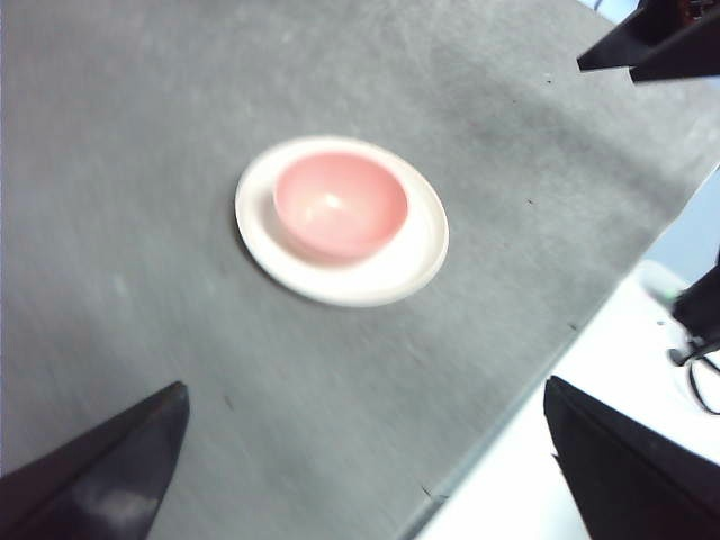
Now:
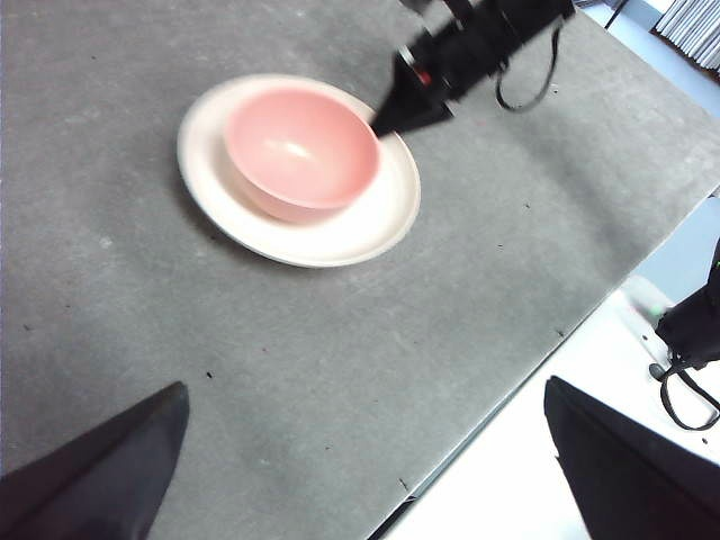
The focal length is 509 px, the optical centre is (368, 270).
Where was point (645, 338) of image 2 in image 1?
[660, 323]
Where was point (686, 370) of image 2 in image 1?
[707, 355]
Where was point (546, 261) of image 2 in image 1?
[553, 255]
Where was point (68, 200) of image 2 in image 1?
[79, 248]
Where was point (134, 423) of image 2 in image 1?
on the gripper
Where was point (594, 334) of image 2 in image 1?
[608, 325]
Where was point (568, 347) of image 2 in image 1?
[582, 339]
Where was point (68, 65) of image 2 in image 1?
[67, 115]
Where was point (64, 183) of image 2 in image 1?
[74, 232]
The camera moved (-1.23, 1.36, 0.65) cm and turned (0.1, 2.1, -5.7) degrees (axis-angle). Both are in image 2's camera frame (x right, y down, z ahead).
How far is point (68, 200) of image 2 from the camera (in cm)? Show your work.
Match in image 1: (79, 248)
Lens distortion: small
Without the rotation = (79, 248) rotated by (-0.1, -2.1, 5.7) degrees = (58, 218)
Shift in y = 218 - 200 = 18 px
Pixels from centre = 218 - 270 = -52 px
Depth = (focal length × move down - pixels from centre × move ahead) / shift = (509 × 1.36 - (-52) × 0.65) / 18 = (692.24 - (-33.8)) / 18 = 726.04 / 18 = 40.3 cm
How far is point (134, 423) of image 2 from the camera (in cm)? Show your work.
Match in image 1: it moves with the camera, so can't triangulate
Depth by eye ≈ 9.9 cm
